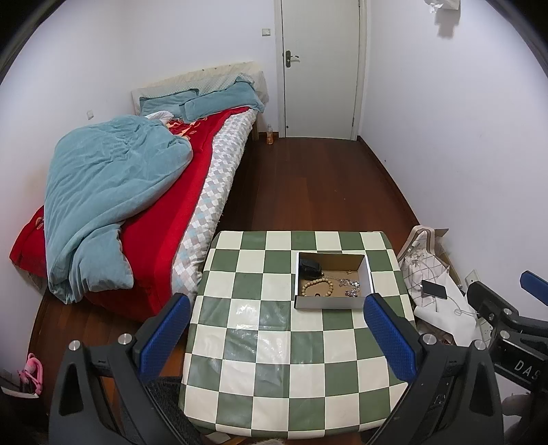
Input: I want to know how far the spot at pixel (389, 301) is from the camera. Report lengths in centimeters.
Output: Roughly 48.5 centimeters from the viewpoint.
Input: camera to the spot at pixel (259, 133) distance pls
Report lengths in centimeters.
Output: Around 228.0 centimeters.
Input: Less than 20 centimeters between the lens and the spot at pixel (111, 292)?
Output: no
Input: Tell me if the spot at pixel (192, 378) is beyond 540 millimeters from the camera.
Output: no
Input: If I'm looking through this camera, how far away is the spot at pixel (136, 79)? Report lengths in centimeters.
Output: Looks like 159.8 centimeters.
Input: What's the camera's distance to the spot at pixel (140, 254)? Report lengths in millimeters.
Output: Roughly 544 millimeters.
